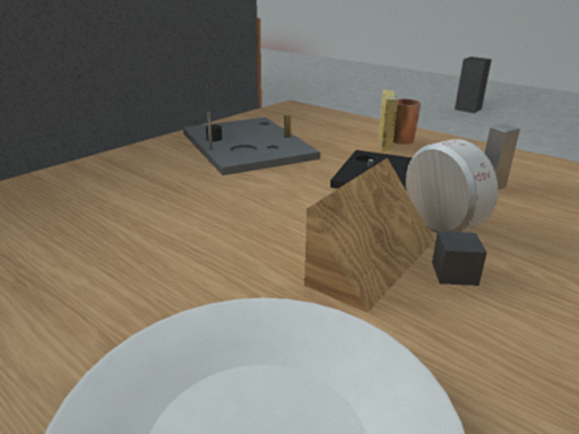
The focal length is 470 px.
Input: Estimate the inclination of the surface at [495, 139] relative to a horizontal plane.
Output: Approx. 90 degrees.
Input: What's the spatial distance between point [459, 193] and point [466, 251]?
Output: Approx. 67 millimeters.
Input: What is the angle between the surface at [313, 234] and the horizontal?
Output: Approx. 89 degrees.
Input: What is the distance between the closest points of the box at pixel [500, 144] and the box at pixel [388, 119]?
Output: Approx. 139 millimeters.
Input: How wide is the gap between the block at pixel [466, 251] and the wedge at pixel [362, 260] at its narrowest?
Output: Approx. 12 millimeters.
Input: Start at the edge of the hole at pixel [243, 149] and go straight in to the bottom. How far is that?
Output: Approx. 4 millimeters.
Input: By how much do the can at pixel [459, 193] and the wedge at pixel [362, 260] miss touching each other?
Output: Approx. 9 millimeters.
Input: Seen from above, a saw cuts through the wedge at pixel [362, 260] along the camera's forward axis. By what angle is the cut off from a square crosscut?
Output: Approx. 54 degrees.
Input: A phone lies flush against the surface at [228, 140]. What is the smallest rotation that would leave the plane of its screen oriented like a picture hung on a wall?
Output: Approx. 89 degrees.
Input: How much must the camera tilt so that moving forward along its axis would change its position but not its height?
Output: Approx. 28 degrees.
